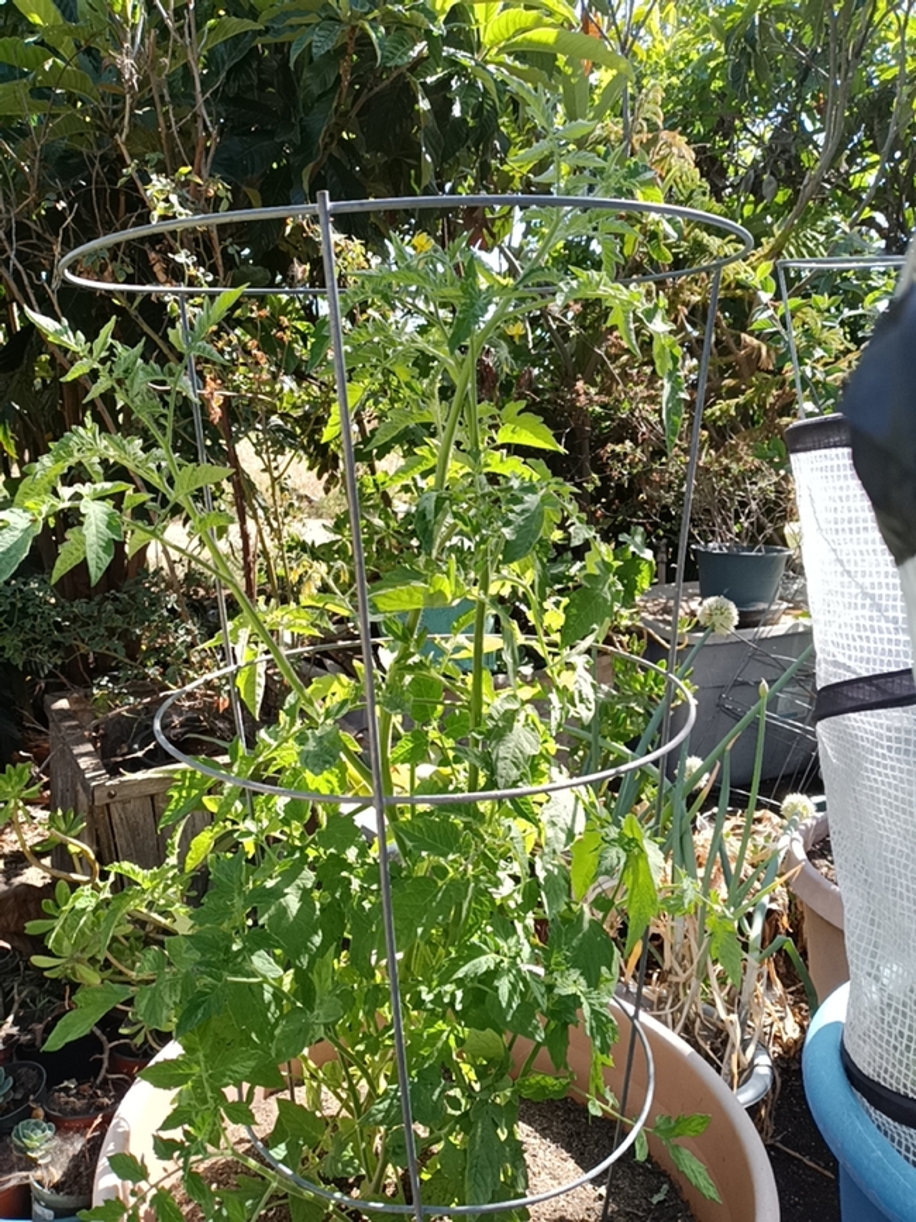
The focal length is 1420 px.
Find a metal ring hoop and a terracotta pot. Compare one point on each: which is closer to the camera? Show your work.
Metal ring hoop: pixel (402, 206), depth ≈ 78.7 cm
Terracotta pot: pixel (818, 909), depth ≈ 132.2 cm
Comparison: 78.7 < 132.2
Closer: metal ring hoop
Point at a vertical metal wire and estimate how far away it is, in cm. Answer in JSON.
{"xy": [665, 699], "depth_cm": 102.1}
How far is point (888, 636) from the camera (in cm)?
88.5
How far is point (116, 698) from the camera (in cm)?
174.6
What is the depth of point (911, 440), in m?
0.566
